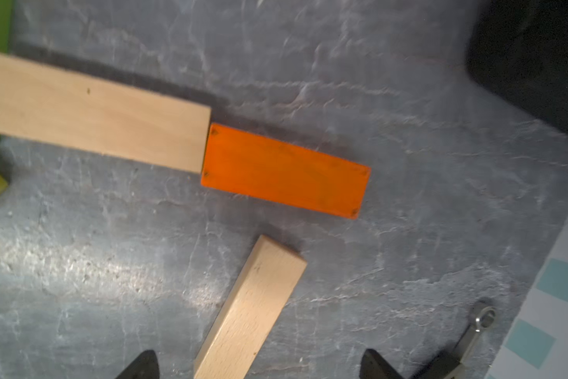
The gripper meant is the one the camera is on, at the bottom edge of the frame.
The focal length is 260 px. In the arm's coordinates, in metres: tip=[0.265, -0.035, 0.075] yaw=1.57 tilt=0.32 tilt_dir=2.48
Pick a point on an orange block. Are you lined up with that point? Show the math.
Orange block: pixel (254, 165)
Where the gripper would land: (242, 296)
Error right in the picture ≈ 0.006 m
Error up in the picture ≈ 0.067 m
Picture right, in the arm's axes = (cos(yaw), sin(yaw)) = (cos(1.57), sin(1.57)) = (0.001, 1.000)
Picture up, in the arm's axes = (-sin(yaw), cos(yaw)) = (-1.000, 0.001)
Move = error right × picture right + error up × picture up = 0.006 × (0.001, 1.000) + 0.067 × (-1.000, 0.001) = (-0.067, 0.006) m
Target = tip + move = (0.265, -0.035) + (-0.067, 0.006) = (0.198, -0.029) m
Distance to move = √((-0.067)² + 0.006²) = 0.067 m
Lined up (within 0.02 m)? 0.067 ≥ 0.02, so no
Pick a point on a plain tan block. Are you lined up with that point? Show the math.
Plain tan block: pixel (272, 271)
Where the gripper would land: (242, 296)
Error right in the picture ≈ 0.017 m
Error up in the picture ≈ 0.013 m
Picture right, in the arm's axes = (cos(yaw), sin(yaw)) = (cos(1.57), sin(1.57)) = (0.001, 1.000)
Picture up, in the arm's axes = (-sin(yaw), cos(yaw)) = (-1.000, 0.001)
Move = error right × picture right + error up × picture up = 0.017 × (0.001, 1.000) + 0.013 × (-1.000, 0.001) = (-0.013, 0.017) m
Target = tip + move = (0.265, -0.035) + (-0.013, 0.017) = (0.252, -0.018) m
Distance to move = √((-0.013)² + 0.017²) = 0.021 m
Lined up (within 0.02 m)? 0.021 ≥ 0.02, so no
